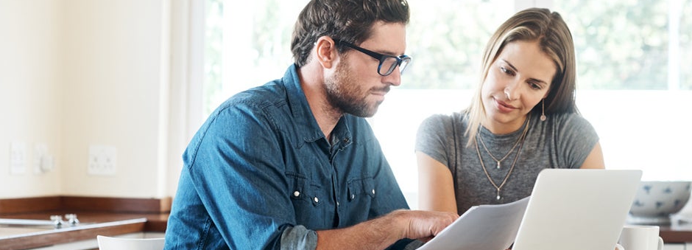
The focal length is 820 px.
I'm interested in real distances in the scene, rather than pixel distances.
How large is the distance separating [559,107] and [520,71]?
18cm

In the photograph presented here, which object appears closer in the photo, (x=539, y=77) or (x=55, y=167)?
(x=539, y=77)

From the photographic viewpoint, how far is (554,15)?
6.62ft

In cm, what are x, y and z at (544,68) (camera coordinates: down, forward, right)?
(-13, 194, 47)

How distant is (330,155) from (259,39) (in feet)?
4.87

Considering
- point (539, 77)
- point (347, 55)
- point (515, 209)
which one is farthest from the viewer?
point (539, 77)

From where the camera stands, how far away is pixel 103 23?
9.91ft

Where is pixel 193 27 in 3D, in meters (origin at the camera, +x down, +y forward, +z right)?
(-0.37, 3.09, -0.58)

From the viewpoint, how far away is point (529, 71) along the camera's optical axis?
1.92m

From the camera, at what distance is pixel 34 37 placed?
2.85 metres

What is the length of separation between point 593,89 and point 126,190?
1.71 meters

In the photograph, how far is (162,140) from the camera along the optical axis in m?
2.99

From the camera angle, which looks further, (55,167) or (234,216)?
(55,167)

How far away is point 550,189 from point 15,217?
6.25 ft

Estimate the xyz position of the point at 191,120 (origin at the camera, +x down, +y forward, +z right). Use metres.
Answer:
(-0.02, 3.08, -0.58)

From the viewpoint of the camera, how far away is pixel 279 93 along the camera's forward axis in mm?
1605

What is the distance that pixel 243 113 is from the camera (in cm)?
147

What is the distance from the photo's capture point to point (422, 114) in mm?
2987

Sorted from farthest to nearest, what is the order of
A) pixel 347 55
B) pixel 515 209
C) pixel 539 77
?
1. pixel 539 77
2. pixel 347 55
3. pixel 515 209

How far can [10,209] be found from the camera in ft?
8.85

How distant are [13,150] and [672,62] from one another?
2270 mm

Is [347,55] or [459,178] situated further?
[459,178]

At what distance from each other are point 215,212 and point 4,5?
63.9 inches
